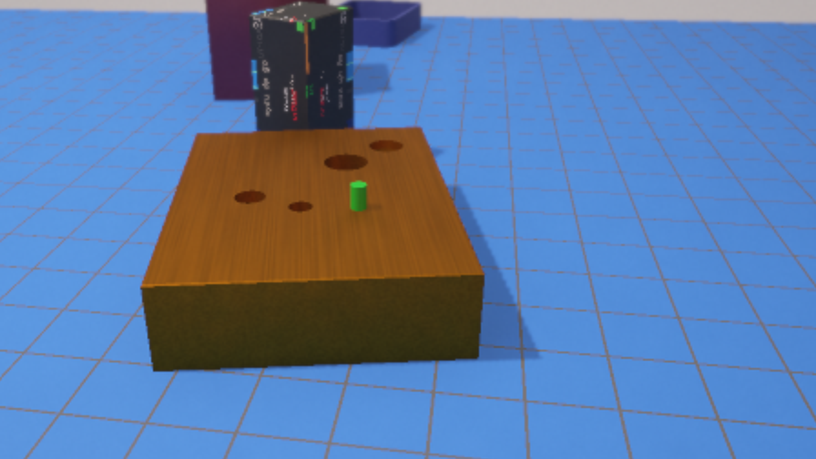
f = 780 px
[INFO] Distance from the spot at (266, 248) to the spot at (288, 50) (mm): 135mm
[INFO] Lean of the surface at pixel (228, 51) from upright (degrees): 0 degrees
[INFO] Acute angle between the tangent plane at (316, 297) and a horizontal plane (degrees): 90 degrees
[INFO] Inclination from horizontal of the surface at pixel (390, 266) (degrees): 1 degree
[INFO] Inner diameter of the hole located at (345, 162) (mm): 18mm
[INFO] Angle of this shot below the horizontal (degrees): 26 degrees
